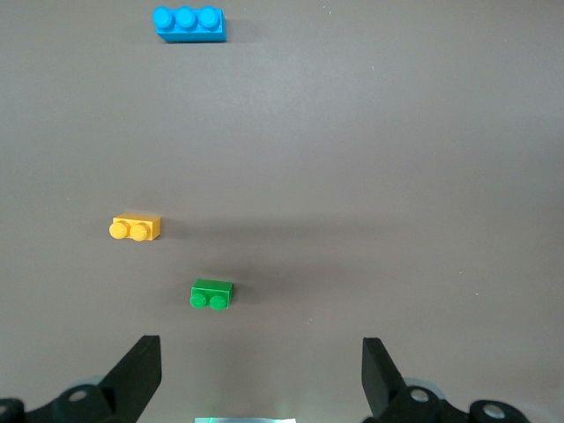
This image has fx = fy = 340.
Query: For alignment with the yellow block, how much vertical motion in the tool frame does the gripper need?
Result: Up 1.1 centimetres.
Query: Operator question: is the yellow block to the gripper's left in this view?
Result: Yes.
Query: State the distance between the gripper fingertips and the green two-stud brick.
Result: 41.9 centimetres.
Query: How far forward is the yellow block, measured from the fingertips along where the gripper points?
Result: 36.5 centimetres.
